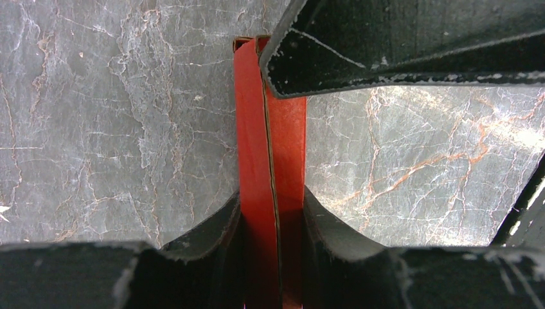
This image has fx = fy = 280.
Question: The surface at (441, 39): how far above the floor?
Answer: 11.8 cm

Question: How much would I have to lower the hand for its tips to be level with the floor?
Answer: 3.6 cm

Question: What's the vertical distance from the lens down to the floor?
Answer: 17.7 cm

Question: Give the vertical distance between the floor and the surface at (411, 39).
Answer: 11.7 cm

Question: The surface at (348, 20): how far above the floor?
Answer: 11.7 cm

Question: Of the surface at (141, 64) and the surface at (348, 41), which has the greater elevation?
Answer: the surface at (348, 41)

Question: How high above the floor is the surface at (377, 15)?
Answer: 11.8 cm

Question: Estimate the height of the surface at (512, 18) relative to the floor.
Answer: 12.2 cm

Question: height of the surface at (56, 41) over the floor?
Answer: 0.0 cm

